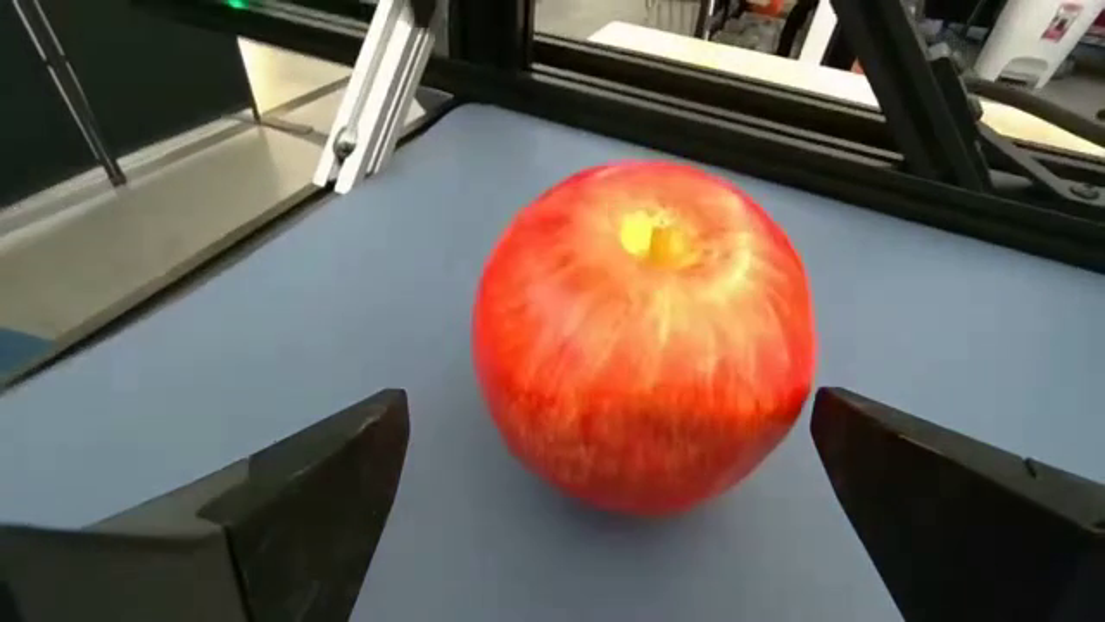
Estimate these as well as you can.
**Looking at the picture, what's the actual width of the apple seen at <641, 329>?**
6.4 cm.

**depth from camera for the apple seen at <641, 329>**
9.1 cm.

